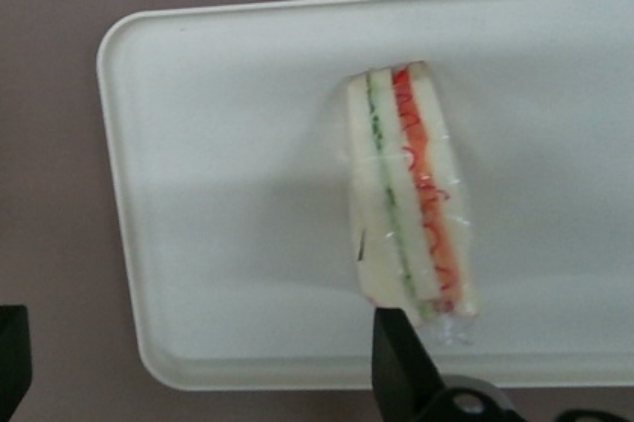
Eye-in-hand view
Report the distance the tray near (585, 88) lies ahead of the fingertips along the gripper's heading.
A. 41.3 centimetres B. 18.8 centimetres
Answer: B
What horizontal-and-vertical displacement aligns the gripper with the tray near (585, 88)?
A. left by 21.1 centimetres; down by 4.5 centimetres B. right by 21.1 centimetres; up by 4.5 centimetres C. right by 21.1 centimetres; down by 4.5 centimetres D. left by 21.1 centimetres; up by 4.5 centimetres
Answer: B
